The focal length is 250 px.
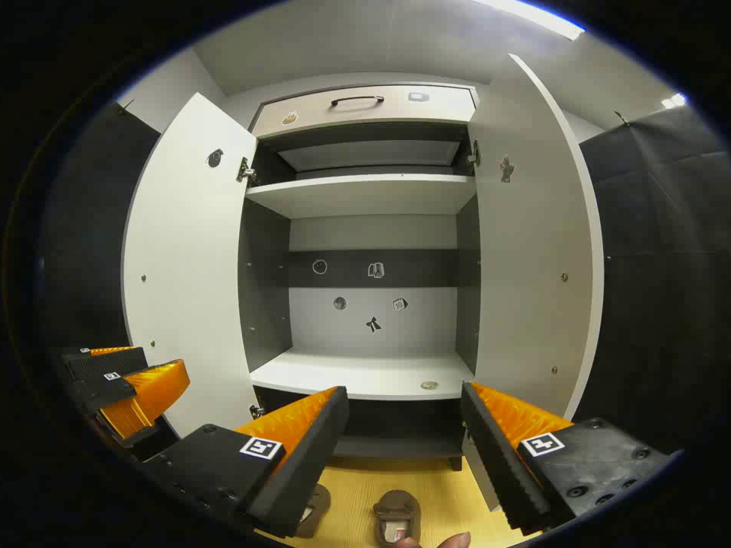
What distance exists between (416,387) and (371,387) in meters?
0.093

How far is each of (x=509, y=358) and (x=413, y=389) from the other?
0.229 metres

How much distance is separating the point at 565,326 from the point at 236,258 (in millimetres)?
521

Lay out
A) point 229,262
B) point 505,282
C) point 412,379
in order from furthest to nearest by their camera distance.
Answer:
point 412,379 → point 229,262 → point 505,282

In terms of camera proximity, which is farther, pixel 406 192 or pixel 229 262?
pixel 406 192

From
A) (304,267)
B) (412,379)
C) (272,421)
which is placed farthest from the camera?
(304,267)

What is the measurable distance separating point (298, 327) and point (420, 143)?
0.685 metres

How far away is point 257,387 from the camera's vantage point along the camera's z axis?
0.456m

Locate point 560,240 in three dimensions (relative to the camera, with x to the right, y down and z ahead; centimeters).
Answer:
(17.7, -3.8, 16.9)

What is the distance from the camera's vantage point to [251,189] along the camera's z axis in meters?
0.452

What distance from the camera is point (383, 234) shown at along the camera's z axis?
0.694 meters

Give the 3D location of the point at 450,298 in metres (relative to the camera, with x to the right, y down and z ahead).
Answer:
(0.243, 0.081, 0.666)

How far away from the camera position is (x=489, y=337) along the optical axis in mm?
347

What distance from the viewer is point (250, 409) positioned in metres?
0.405

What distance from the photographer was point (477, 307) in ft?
1.497

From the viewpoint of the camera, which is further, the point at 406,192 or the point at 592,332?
the point at 406,192

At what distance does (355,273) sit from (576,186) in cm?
61.3

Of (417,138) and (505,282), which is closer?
(505,282)

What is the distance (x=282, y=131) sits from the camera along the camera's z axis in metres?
0.419

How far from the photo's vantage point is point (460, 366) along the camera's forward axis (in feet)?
1.713

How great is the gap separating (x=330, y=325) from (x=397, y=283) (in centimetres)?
24.7

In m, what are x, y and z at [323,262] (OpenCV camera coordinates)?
(-0.127, -0.040, 0.718)

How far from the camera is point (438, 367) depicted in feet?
1.729
